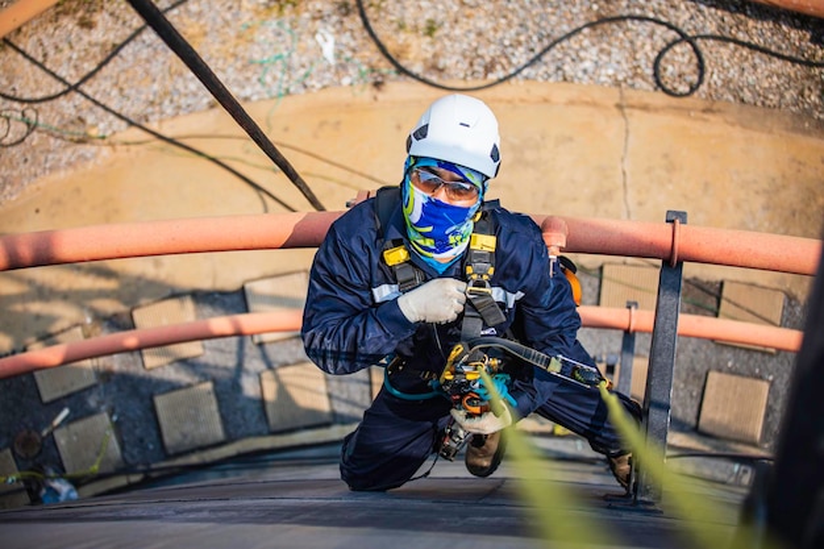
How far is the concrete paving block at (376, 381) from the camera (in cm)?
589.8
